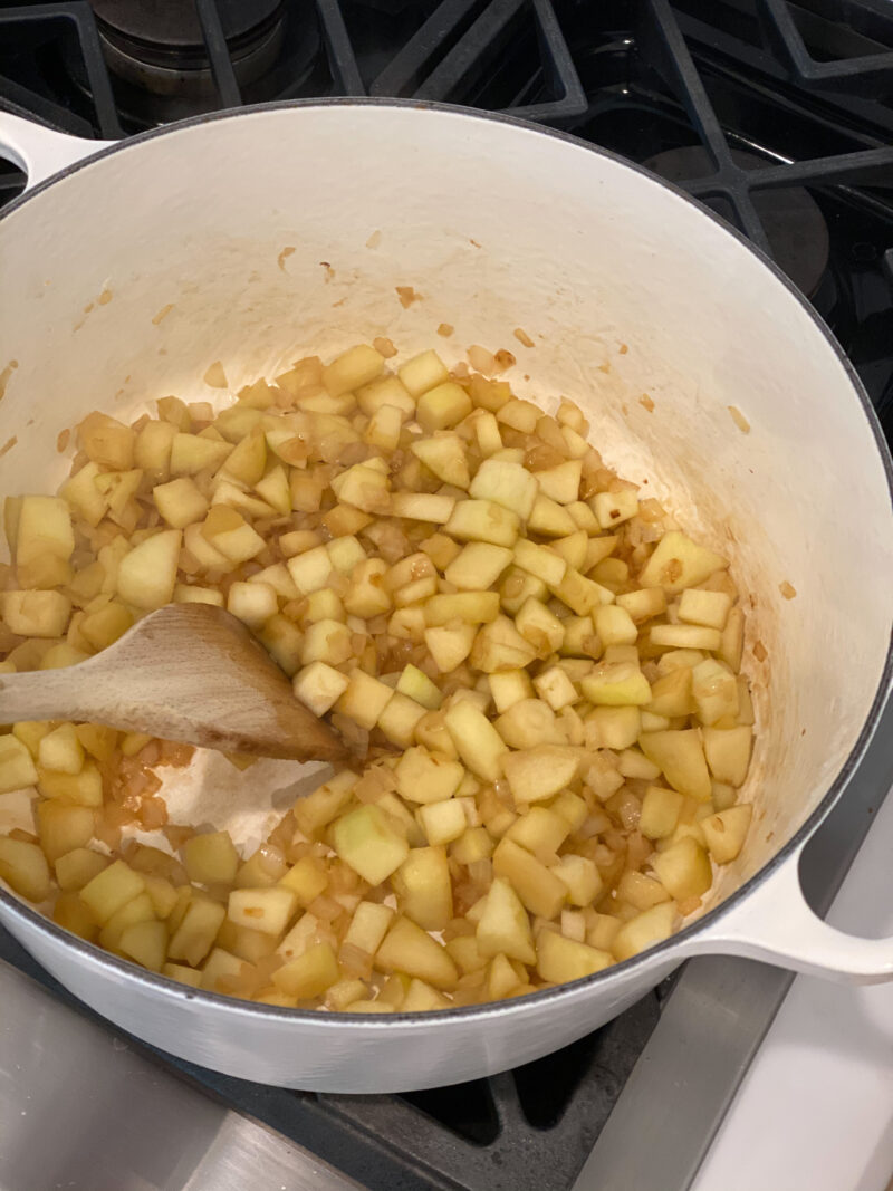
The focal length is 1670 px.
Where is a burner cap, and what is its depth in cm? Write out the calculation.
Location: (771, 208)
Edge pixels: (666, 150), (826, 258)
Apparent size = sqrt((826 - 666)^2 + (258 - 150)^2) = 193 px
Physical size ≈ 6.8 cm
Depth = focal length * physical size / apparent size = 1670 * 6.8 / 193 = 58.8 cm
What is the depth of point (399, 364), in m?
0.633
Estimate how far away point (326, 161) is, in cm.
55.0
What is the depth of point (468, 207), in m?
0.566
